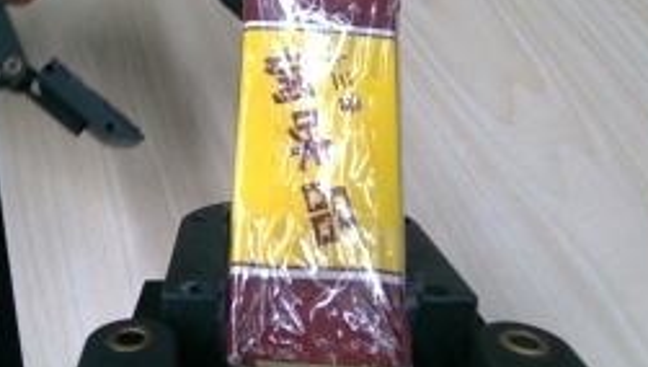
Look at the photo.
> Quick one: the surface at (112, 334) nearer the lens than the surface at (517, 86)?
Yes.
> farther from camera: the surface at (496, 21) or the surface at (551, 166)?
surface at (496, 21)
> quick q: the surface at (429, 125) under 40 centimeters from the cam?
Yes.
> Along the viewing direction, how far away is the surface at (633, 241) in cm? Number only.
23.7
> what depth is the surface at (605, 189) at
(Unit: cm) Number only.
24.8
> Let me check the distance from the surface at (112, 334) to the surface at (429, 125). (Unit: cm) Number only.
21.8
